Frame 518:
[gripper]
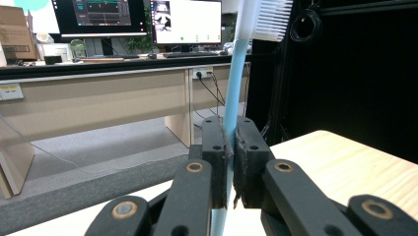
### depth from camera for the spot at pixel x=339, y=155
~20.2 inches

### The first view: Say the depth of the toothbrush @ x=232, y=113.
~3.7 inches

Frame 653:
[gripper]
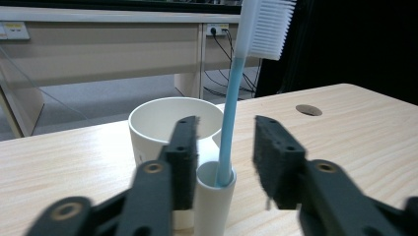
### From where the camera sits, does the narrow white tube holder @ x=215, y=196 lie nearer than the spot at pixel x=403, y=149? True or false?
true

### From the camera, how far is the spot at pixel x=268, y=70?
~57.6 inches

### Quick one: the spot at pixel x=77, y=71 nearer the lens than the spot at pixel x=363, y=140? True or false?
false

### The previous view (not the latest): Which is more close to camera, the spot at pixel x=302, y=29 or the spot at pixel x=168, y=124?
the spot at pixel x=302, y=29

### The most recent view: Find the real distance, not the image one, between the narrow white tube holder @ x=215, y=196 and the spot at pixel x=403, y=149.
~14.5 inches

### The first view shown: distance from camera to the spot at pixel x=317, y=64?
~49.0 inches

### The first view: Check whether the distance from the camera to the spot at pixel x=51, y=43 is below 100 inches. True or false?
true

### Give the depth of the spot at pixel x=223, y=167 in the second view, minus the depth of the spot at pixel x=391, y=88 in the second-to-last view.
-34.9 inches

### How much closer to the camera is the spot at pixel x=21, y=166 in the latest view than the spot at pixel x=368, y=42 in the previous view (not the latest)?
30.2 inches

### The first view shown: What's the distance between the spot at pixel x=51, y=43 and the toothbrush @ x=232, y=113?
~71.8 inches

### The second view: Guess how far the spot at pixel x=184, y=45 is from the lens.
~59.4 inches

